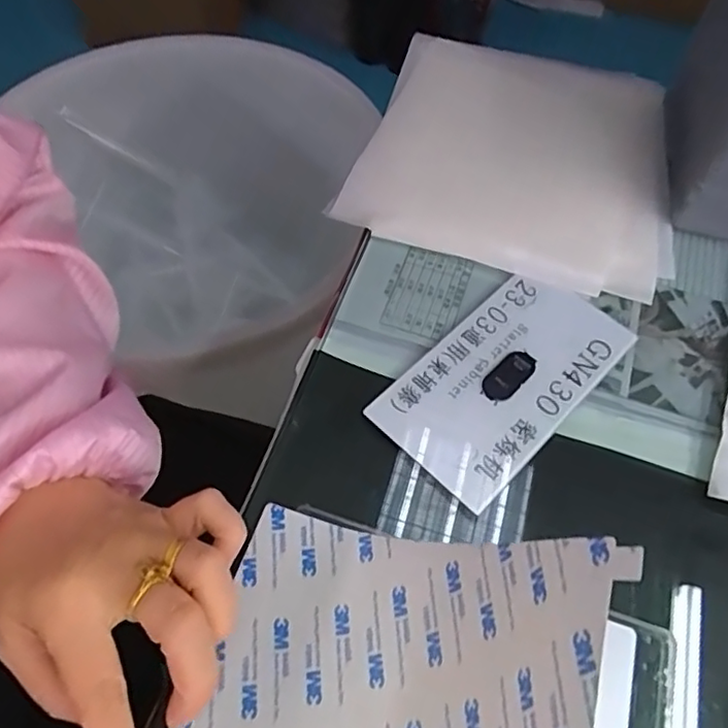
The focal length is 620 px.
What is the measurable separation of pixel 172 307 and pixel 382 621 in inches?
28.27

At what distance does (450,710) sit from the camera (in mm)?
224

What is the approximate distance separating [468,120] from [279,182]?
0.479 meters

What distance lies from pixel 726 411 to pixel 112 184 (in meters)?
0.794

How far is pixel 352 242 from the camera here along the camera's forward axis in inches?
34.63

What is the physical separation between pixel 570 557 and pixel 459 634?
59mm

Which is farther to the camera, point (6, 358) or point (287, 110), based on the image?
point (287, 110)

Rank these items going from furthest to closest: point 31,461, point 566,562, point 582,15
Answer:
point 582,15
point 31,461
point 566,562

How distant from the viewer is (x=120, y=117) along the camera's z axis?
3.004 feet

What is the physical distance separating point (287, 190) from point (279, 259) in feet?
0.328

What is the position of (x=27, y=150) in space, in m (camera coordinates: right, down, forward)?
(-0.193, -0.123, 0.354)

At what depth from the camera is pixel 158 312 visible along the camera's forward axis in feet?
2.926

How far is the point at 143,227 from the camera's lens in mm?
871

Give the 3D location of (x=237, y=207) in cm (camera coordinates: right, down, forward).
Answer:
(-19.1, -23.6, 93.0)

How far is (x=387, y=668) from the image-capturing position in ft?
0.817

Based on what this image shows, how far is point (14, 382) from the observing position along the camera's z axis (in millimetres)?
311

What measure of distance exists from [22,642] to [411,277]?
272 mm

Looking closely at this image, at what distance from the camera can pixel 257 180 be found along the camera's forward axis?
908mm

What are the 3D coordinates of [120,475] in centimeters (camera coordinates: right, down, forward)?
(-12.1, 5.6, 30.6)

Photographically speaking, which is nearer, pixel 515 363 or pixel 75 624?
pixel 75 624

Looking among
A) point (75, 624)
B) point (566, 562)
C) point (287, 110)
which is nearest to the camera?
point (566, 562)

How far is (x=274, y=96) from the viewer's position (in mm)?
842

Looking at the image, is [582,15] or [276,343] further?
[582,15]
